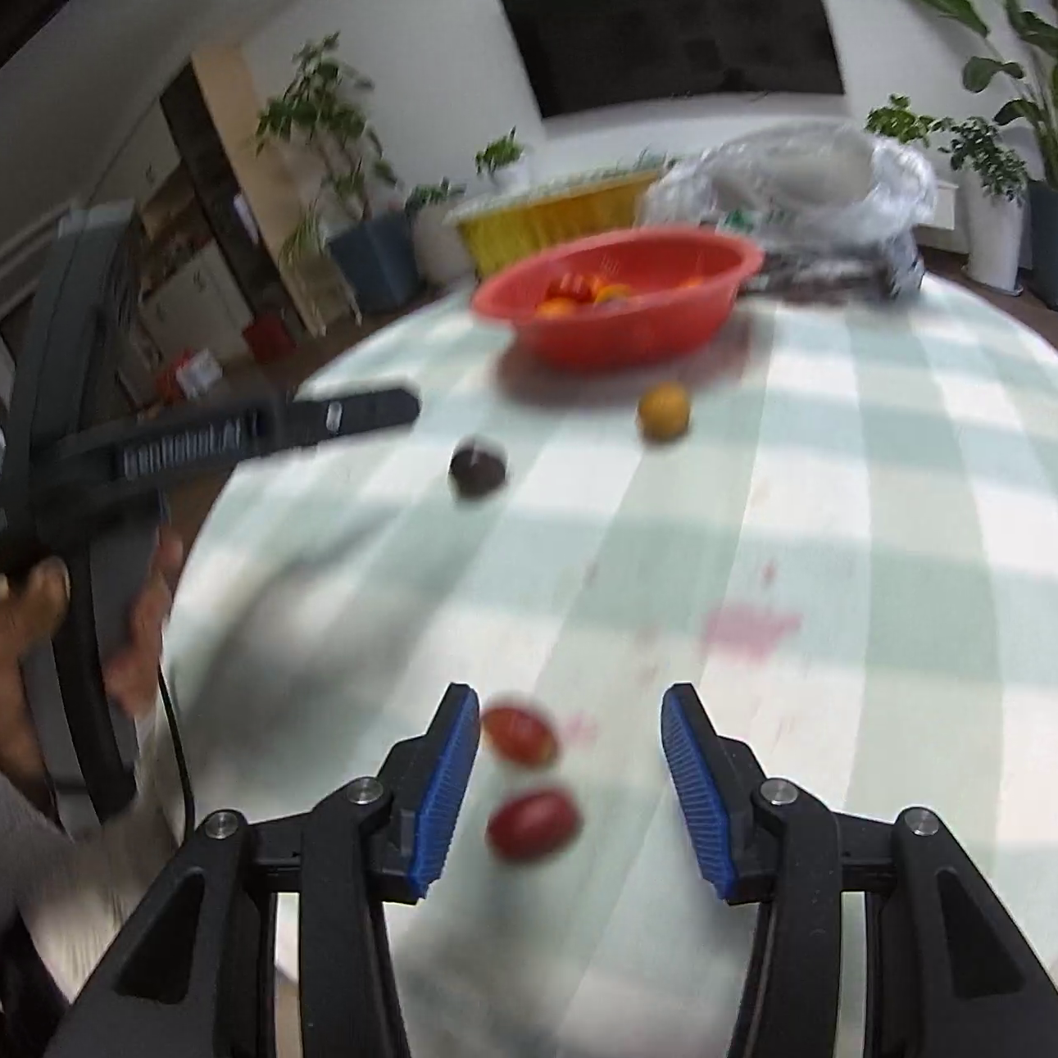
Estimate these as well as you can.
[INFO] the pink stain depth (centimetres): 16.1
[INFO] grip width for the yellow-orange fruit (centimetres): 2.5
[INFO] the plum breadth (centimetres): 2.9
